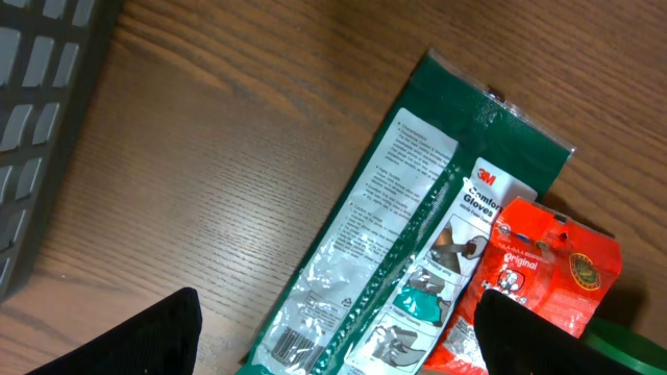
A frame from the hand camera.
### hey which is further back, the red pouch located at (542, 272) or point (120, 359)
the red pouch located at (542, 272)

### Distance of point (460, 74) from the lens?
around 24.8 cm

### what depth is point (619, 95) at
around 25.5 cm

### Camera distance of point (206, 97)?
around 24.6 cm

